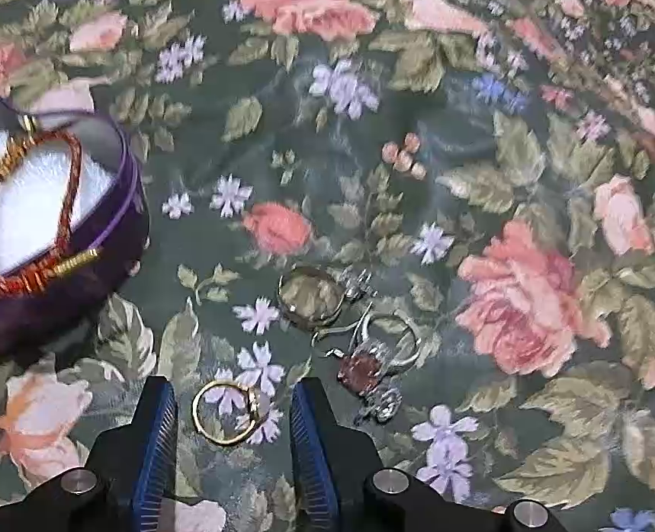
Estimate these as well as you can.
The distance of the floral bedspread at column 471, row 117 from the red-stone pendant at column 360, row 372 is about 4.4 in.
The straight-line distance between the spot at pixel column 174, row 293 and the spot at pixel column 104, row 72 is 4.5 in.
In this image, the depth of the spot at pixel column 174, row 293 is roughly 5.5 in.
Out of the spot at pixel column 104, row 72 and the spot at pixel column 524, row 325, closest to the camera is the spot at pixel column 524, row 325.
